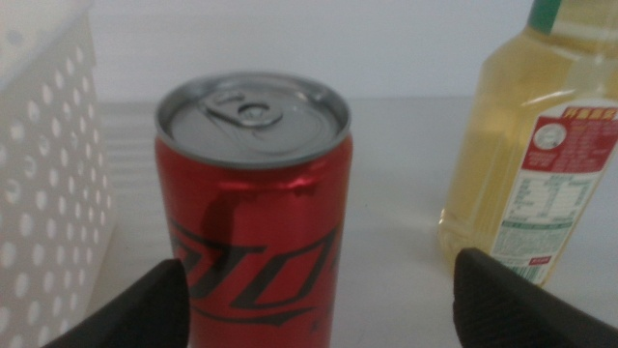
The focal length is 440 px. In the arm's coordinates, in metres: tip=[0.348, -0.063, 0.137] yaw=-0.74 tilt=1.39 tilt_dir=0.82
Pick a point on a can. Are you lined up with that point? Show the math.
Can: pixel (253, 213)
Going straight down, the gripper lands: below the image
Error right in the image ≈ -0.020 m
Error up in the image ≈ 0.007 m
Image right, in the arm's axes = (cos(yaw), sin(yaw)) = (cos(-0.74), sin(-0.74)) = (0.738, -0.674)
Image up, in the arm's axes = (-sin(yaw), cos(yaw)) = (0.674, 0.738)
Move = error right × image right + error up × image up = -0.020 × (0.738, -0.674) + 0.007 × (0.674, 0.738) = (-0.010, 0.019) m
New position = tip + move = (0.348, -0.063) + (-0.010, 0.019) = (0.338, -0.044) m
Length of the move = √((-0.010)² + 0.019²) = 0.021 m
Lined up (within 0.02 m)? 0.021 ≥ 0.02, so no
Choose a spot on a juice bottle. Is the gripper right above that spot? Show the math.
Juice bottle: pixel (541, 164)
Going straight down, the gripper lands: below the image
Error right in the image ≈ 0.103 m
Error up in the image ≈ 0.086 m
Image right, in the arm's axes = (cos(yaw), sin(yaw)) = (cos(-0.74), sin(-0.74)) = (0.738, -0.674)
Image up, in the arm's axes = (-sin(yaw), cos(yaw)) = (0.674, 0.738)
Move = error right × image right + error up × image up = 0.103 × (0.738, -0.674) + 0.086 × (0.674, 0.738) = (0.134, -0.006) m
New position = tip + move = (0.348, -0.063) + (0.134, -0.006) = (0.482, -0.069) m
Length of the move = √(0.134² + (-0.006)²) = 0.134 m
Lined up (within 0.02 m)? 0.134 ≥ 0.02, so no
